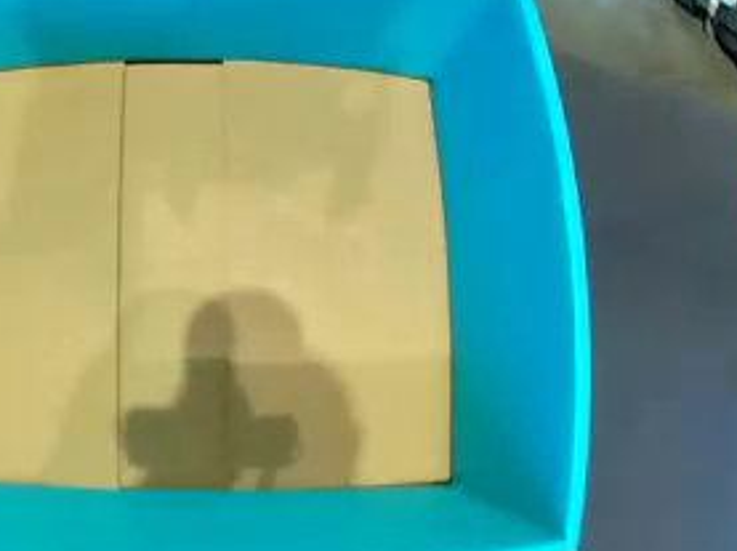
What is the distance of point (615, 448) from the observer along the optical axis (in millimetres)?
405

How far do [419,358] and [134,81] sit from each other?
259mm

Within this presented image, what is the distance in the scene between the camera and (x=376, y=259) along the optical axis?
0.36 meters

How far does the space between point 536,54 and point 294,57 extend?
0.17 meters

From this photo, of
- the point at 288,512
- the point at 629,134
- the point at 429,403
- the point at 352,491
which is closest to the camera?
the point at 288,512

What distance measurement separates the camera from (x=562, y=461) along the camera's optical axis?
240mm

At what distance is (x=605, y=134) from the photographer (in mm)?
447

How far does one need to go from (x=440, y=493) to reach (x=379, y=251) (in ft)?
0.51

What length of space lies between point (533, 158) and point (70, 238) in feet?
0.88

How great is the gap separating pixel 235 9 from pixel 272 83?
6.8cm

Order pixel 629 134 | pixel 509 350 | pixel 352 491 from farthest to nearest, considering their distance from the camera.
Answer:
1. pixel 629 134
2. pixel 352 491
3. pixel 509 350

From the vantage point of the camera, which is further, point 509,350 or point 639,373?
point 639,373

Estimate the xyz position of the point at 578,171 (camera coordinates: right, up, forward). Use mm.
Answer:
(173, 86, 430)

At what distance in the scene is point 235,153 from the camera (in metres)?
0.35

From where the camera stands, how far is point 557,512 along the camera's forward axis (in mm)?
238

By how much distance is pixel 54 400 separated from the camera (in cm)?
29.2

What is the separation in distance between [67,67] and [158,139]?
0.282ft

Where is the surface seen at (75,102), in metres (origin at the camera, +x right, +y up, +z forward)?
(-0.182, 0.121, 0.322)

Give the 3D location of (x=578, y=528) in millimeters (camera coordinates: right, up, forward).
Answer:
(104, -108, 230)

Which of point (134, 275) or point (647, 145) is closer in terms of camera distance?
point (134, 275)

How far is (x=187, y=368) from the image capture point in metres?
0.32

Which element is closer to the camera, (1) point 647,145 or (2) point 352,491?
(2) point 352,491

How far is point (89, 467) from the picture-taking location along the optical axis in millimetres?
292
